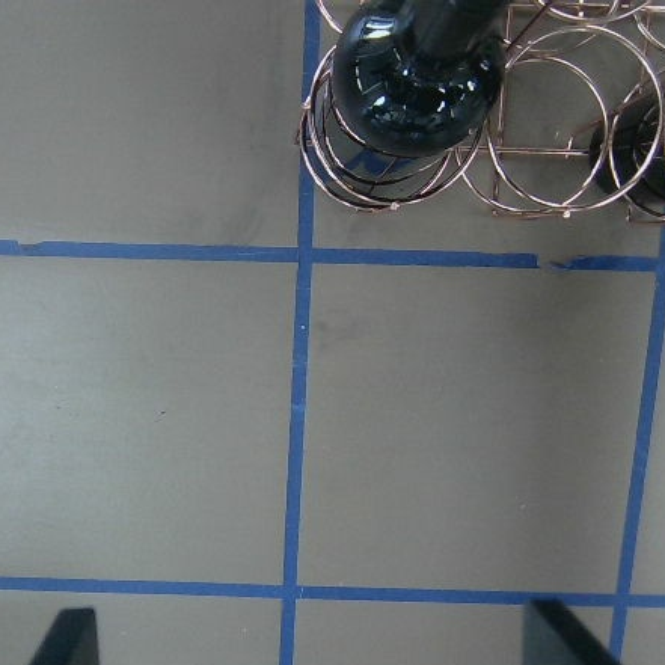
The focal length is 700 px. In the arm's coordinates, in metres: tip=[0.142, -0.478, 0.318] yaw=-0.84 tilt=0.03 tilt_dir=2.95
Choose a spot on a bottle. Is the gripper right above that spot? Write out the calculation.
Bottle: pixel (416, 76)
Where the gripper would land: (282, 397)
Gap right in the picture ≈ 0.051 m
Gap up in the picture ≈ 0.154 m
Picture right, in the arm's axes = (cos(yaw), sin(yaw)) = (cos(-0.84), sin(-0.84)) = (0.667, -0.745)
Picture up, in the arm's axes = (-sin(yaw), cos(yaw)) = (0.745, 0.667)
Move = gap right × picture right + gap up × picture up = 0.051 × (0.667, -0.745) + 0.154 × (0.745, 0.667) = (0.149, 0.065) m
New position = tip + move = (0.142, -0.478) + (0.149, 0.065) = (0.291, -0.413) m
Length of the move = √(0.149² + 0.065²) = 0.163 m
Lined up (within 0.02 m)? 0.163 ≥ 0.02, so no
